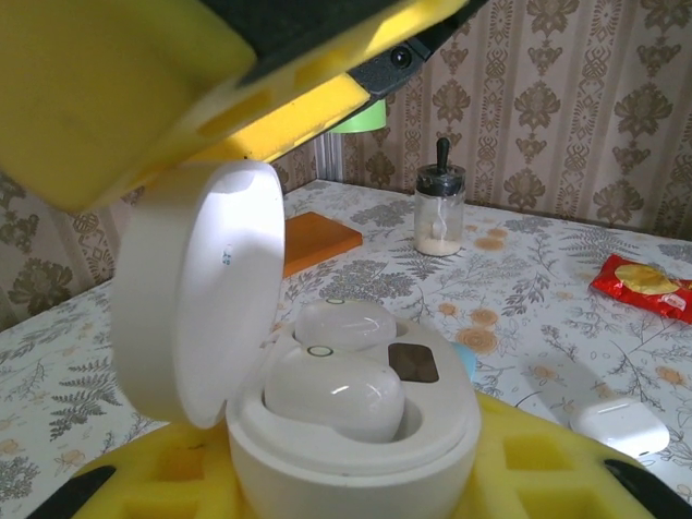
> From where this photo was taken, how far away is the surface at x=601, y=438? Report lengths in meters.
~0.287 meters
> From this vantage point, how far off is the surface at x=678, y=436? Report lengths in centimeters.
~30.6 centimeters
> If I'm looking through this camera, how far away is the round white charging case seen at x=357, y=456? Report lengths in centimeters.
~5.1 centimeters
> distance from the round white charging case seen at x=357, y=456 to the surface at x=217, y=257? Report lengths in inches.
~1.7 inches
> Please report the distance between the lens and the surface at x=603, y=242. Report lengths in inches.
~22.8 inches
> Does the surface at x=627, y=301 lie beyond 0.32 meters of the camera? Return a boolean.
True
